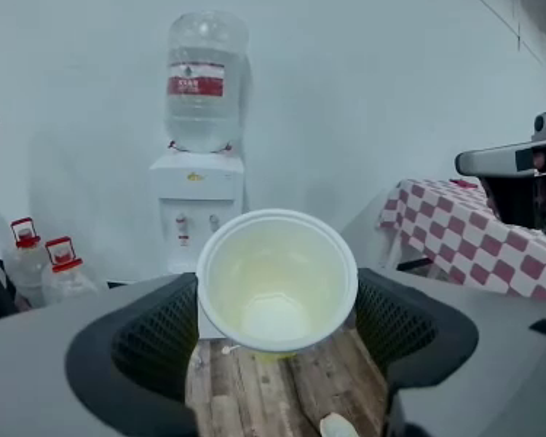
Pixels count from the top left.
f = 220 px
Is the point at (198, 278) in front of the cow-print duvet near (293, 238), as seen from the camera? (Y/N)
Not in view.

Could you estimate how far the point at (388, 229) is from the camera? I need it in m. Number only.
1.311

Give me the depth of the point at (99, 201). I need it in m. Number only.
0.857

